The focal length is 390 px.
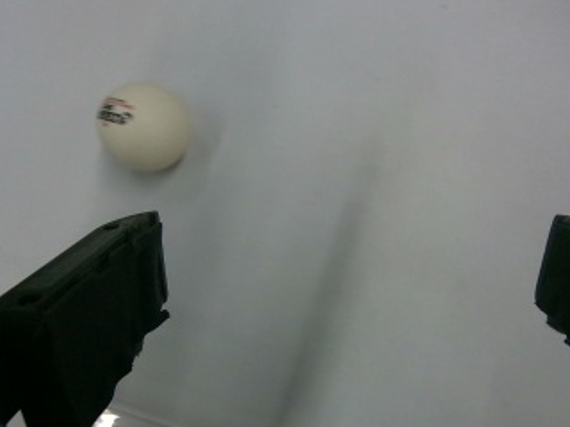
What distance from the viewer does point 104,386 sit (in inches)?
2.86

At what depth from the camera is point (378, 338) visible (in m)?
0.18

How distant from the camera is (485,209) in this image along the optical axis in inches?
7.31

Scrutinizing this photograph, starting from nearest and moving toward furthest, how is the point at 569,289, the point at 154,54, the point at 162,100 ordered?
the point at 569,289 → the point at 162,100 → the point at 154,54

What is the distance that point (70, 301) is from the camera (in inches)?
2.52

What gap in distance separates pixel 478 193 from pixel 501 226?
0.066ft

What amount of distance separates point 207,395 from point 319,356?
0.188ft

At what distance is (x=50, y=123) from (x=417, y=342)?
0.715ft

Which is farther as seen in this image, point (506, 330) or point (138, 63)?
point (138, 63)

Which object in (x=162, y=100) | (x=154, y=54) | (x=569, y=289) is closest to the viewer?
(x=569, y=289)

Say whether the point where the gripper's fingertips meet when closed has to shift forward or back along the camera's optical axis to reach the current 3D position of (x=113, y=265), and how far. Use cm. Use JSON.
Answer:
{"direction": "back", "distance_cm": 3.8}

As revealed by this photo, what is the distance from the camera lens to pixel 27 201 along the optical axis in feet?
0.68

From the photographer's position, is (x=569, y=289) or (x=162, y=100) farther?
(x=162, y=100)

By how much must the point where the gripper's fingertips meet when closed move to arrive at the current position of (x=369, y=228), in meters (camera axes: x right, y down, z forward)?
(0.024, 0.000, 0.078)

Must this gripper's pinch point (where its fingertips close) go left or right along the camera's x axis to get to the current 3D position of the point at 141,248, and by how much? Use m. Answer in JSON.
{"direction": "left", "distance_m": 0.048}

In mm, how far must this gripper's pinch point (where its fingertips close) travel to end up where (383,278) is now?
84

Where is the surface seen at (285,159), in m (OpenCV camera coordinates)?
(0.001, -0.028, 0.198)

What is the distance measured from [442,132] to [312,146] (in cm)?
6.7

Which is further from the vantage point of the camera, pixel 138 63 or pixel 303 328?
pixel 138 63

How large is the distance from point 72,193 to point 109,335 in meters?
0.16

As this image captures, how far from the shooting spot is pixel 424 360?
181 millimetres

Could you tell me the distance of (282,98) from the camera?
0.20m

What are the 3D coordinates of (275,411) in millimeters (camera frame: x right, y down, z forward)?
(-4, 95, 185)

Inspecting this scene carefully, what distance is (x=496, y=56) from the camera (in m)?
0.19

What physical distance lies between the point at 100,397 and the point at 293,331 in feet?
0.41

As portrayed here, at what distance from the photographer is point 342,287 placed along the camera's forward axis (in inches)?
7.42

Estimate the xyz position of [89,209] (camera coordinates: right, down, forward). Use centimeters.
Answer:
(-9.8, -0.2, 20.4)
